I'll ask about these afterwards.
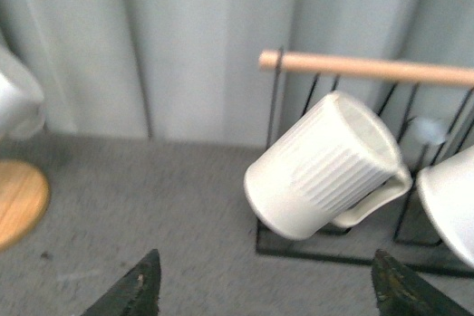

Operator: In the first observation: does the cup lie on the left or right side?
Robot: right
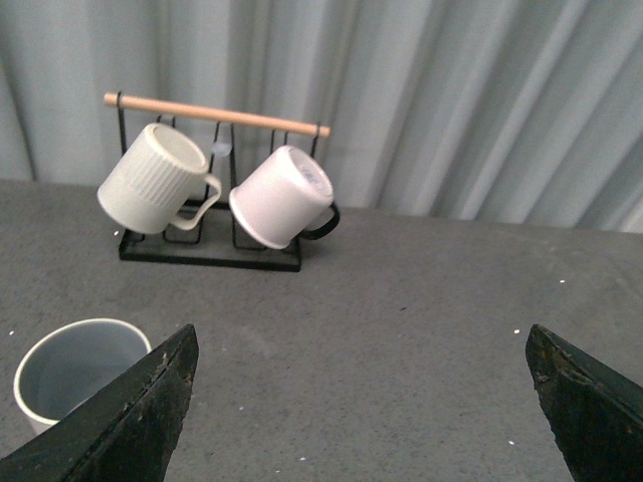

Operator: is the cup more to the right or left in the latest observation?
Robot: left
